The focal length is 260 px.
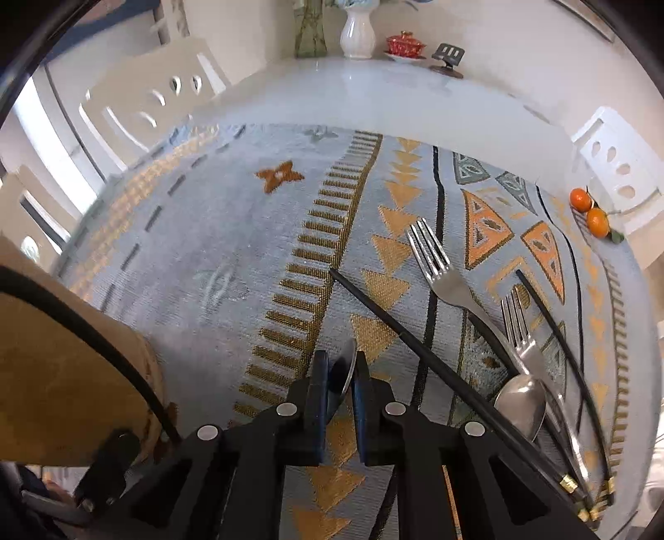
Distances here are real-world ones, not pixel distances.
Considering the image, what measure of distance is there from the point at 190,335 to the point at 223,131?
0.269 meters

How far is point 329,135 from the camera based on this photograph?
0.771 ft

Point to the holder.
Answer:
(62, 366)

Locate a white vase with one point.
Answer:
[356, 37]

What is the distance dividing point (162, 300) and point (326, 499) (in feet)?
0.507

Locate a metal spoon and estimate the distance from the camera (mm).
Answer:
(347, 367), 110 mm

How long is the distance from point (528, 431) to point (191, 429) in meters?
0.187

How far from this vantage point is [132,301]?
0.145m

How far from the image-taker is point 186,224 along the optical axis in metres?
0.172

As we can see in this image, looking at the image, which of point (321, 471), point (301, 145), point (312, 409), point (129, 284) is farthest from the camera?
point (301, 145)

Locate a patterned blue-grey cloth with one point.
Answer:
(207,232)

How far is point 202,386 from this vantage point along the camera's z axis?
121 millimetres

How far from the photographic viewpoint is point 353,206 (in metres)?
0.169

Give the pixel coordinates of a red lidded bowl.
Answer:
[406, 43]

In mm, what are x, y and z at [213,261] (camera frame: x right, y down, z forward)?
(-79, -23, 155)

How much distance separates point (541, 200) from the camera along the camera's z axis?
0.197m

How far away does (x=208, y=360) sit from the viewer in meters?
0.127

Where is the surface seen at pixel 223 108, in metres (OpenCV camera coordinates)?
(-0.173, -0.291, 0.293)

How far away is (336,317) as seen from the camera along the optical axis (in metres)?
0.136

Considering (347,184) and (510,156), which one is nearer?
(347,184)

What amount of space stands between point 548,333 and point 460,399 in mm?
83

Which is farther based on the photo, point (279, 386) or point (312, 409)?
point (279, 386)
